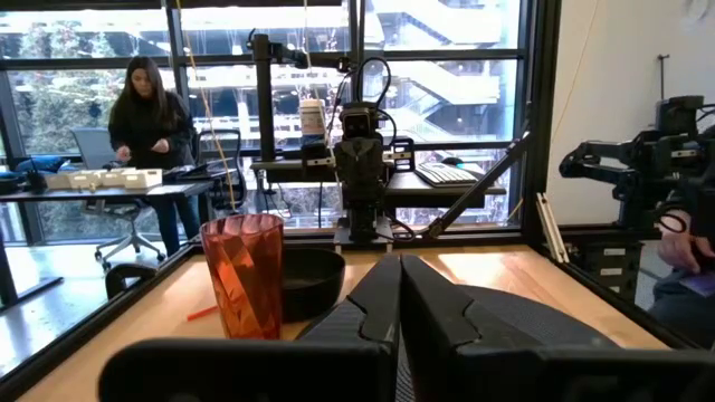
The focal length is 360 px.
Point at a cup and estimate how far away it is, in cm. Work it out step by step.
Position in the image: (241, 238)
Endpoints: (211, 276), (280, 276)
Apparent span = 280 - 211 = 69 px
True span ≈ 7.5 cm
Distance from the camera = focal length · true span / apparent span = 360 · 7.5 / 69 = 39.1 cm
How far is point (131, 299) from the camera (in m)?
0.567
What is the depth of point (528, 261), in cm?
70.9
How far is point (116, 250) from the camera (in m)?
3.084
